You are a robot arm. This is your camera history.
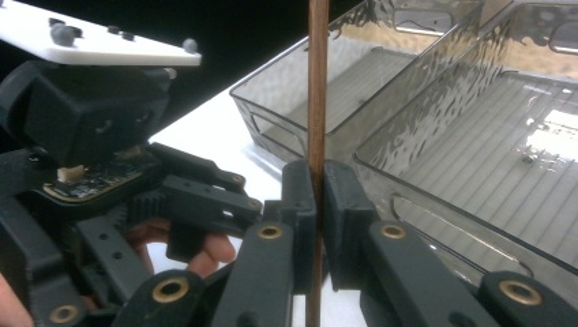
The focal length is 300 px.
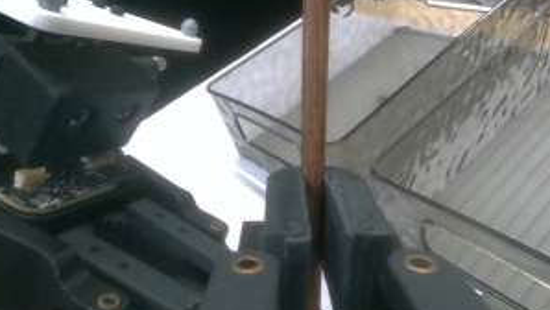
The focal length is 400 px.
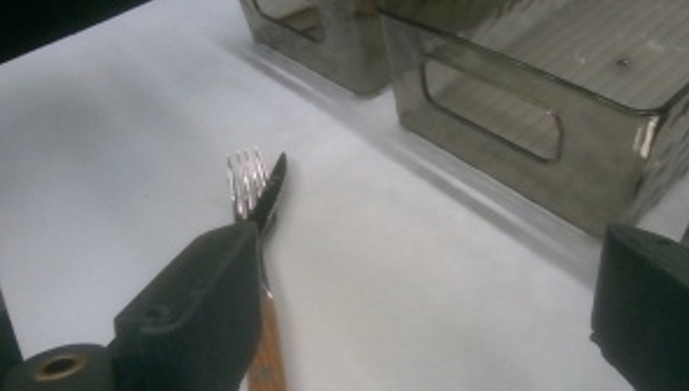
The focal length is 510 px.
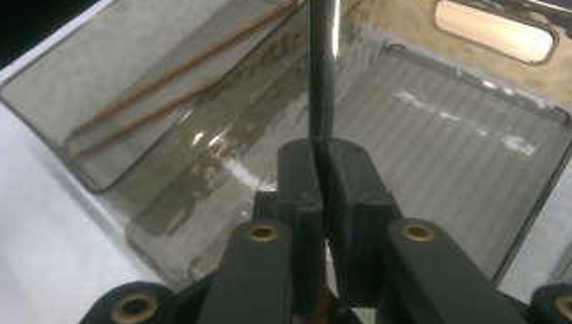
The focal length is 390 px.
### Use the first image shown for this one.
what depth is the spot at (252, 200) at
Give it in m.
0.149 m.

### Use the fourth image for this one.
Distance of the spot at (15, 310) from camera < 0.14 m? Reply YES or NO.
NO.

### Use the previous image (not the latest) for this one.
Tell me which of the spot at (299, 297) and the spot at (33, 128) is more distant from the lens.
The spot at (33, 128).

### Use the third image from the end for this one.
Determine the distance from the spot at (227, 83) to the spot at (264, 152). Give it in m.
0.075 m.

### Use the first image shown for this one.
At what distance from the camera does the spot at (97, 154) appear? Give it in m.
0.126 m.

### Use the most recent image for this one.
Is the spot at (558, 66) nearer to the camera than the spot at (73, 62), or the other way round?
The spot at (558, 66).

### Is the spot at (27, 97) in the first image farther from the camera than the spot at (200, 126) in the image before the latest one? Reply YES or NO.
NO.

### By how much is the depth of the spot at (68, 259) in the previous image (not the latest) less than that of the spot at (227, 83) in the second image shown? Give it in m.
0.065 m.

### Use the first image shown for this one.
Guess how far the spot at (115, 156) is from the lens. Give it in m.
0.139 m.

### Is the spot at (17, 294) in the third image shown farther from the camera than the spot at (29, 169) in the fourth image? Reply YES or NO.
NO.

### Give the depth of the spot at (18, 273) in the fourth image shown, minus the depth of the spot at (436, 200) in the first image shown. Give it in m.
0.118 m.

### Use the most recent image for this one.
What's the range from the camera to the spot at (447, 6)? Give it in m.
0.275 m.

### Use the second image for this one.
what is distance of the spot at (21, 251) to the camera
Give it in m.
0.099 m.

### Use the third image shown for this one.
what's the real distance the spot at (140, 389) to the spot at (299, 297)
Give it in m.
0.176 m.

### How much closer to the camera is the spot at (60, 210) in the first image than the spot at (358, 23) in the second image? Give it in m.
0.334 m.

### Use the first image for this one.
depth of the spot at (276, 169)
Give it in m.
0.334 m.

